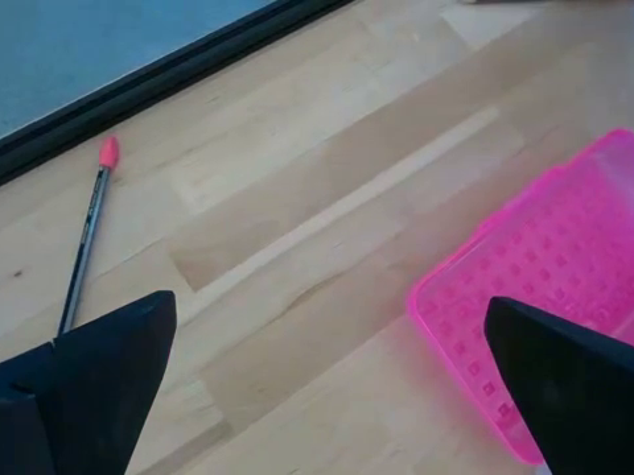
What left-right shift would put the TCP in line with the pen at <85, 244> (inches)?
left by 6.2 in

How far forward until the jaws are level with the pen at <85, 244> (inches)?
7.2 in

